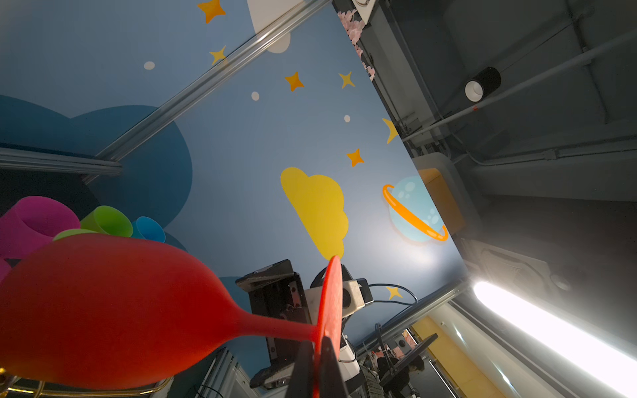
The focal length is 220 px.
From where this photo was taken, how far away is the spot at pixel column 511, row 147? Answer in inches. 102.7 inches
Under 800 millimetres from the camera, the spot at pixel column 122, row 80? yes
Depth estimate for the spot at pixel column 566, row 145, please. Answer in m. 2.102 metres
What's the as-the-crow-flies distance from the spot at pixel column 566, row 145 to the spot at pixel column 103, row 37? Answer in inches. 127.9 inches
